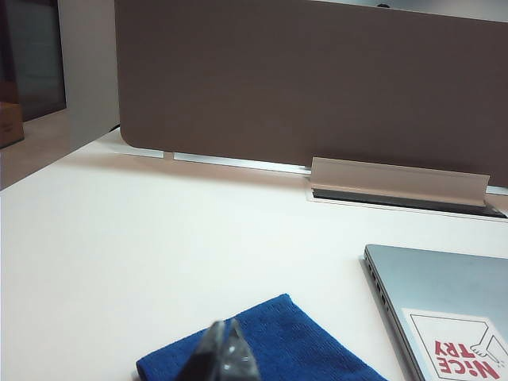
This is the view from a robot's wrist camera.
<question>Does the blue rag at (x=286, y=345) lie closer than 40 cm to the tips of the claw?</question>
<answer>Yep</answer>
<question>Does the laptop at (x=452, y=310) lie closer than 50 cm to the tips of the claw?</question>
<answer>Yep</answer>
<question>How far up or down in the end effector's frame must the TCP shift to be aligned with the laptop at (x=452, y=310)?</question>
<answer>21.3 cm down</answer>
